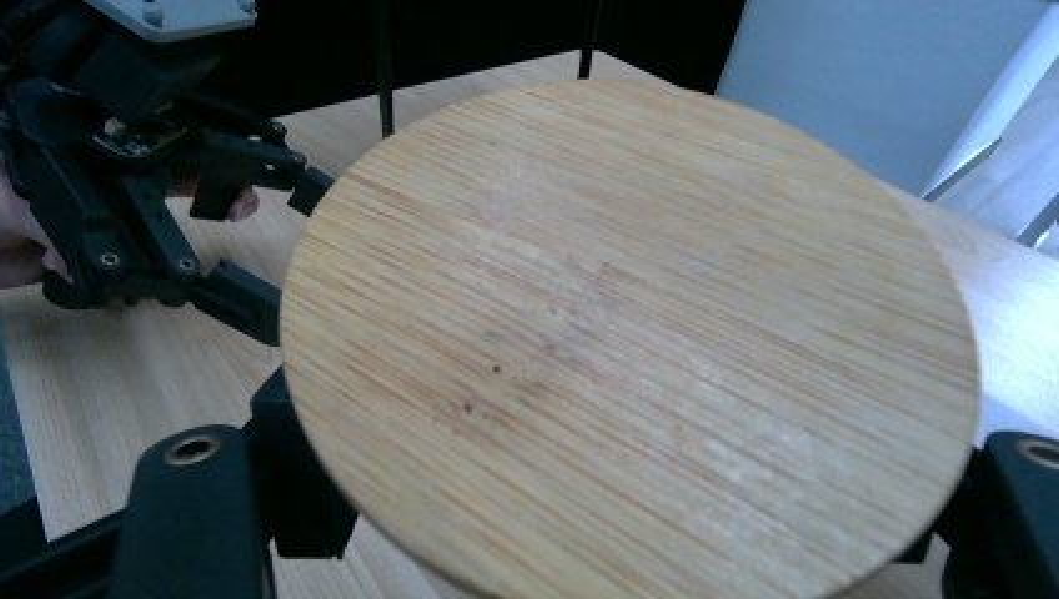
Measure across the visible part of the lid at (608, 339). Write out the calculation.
Real span ≈ 8.4 cm
Opposite edges: (283, 339), (975, 339)
Span in pixels = 975 - 283 = 692 px
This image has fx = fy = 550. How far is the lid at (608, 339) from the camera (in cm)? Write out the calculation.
Depth = focal length × real span / span in pixels = 550 × 8.4 / 692 = 6.7 cm
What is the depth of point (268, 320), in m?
0.200
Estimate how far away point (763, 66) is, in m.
1.711
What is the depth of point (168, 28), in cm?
17.7
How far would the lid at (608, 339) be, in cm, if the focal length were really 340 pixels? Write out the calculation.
Depth = focal length × real span / span in pixels = 340 × 8.4 / 692 = 4.1 cm
